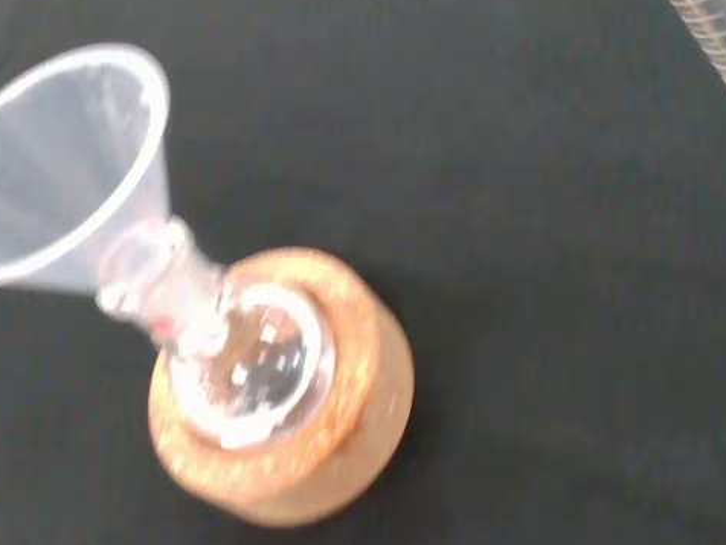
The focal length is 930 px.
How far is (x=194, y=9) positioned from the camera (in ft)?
1.421

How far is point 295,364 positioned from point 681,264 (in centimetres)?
11.9

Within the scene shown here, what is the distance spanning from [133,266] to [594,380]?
0.445 ft

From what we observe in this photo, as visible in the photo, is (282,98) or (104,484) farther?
(282,98)

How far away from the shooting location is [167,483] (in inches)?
12.48

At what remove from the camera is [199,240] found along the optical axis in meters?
0.365

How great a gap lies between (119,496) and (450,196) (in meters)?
0.154

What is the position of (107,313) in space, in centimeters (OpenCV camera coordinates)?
(-9.9, 1.6, 36.6)

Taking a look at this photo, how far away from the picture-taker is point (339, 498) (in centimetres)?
28.0

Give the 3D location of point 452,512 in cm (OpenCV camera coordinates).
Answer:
(2.6, 7.0, 27.0)

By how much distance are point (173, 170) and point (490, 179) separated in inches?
5.52

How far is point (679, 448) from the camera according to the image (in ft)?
0.827

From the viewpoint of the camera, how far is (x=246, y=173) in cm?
37.2

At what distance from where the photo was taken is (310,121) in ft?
1.216

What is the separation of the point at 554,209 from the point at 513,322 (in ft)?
0.138

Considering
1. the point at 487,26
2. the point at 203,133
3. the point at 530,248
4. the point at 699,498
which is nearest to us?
the point at 699,498

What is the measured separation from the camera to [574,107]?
321mm

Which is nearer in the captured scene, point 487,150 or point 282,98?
point 487,150

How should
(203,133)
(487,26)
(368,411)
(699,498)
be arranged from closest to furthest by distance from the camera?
(699,498) < (368,411) < (487,26) < (203,133)

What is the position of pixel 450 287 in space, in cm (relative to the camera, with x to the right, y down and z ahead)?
(2.9, 0.5, 30.8)

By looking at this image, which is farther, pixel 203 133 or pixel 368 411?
pixel 203 133

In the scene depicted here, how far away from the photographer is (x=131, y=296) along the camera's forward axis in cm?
23.2

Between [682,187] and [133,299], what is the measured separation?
0.170 m
